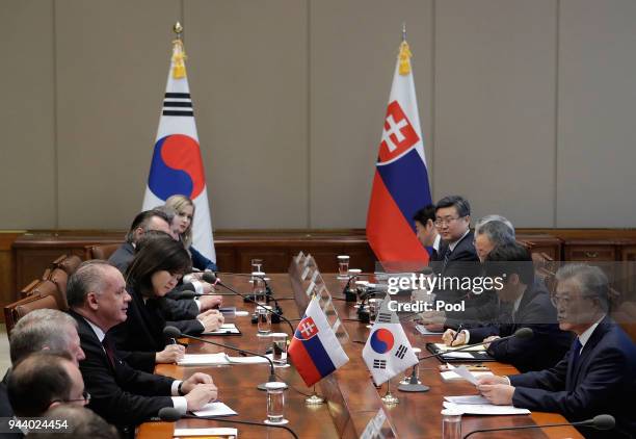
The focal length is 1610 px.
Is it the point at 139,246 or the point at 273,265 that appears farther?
the point at 273,265

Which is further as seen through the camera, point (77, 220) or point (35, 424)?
point (77, 220)

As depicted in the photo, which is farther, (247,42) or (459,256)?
(247,42)

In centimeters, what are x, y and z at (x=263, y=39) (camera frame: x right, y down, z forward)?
(-48, -160, 1431)

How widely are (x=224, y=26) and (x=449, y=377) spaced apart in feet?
27.1

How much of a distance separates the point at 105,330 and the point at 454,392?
134 centimetres

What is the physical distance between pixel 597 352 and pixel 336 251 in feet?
26.1

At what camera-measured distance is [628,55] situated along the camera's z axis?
14.7m

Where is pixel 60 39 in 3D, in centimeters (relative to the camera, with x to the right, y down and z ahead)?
(-226, -158, 1412)

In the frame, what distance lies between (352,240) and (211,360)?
22.2ft

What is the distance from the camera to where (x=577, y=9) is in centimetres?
1456

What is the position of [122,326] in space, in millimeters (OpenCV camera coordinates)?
(-896, 487, 7361)

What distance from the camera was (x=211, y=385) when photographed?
19.3ft

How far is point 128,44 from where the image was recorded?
14185mm

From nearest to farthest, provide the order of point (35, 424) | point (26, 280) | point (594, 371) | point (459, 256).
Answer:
point (35, 424)
point (594, 371)
point (459, 256)
point (26, 280)

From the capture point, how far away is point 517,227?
48.1ft

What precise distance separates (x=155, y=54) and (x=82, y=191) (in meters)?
1.38

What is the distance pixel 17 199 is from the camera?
14.2m

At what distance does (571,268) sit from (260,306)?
7.41ft

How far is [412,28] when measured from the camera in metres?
14.4

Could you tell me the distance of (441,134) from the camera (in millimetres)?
14575

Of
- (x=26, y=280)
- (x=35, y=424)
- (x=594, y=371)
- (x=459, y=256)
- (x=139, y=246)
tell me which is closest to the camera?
(x=35, y=424)

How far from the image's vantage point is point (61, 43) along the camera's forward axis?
14118 millimetres
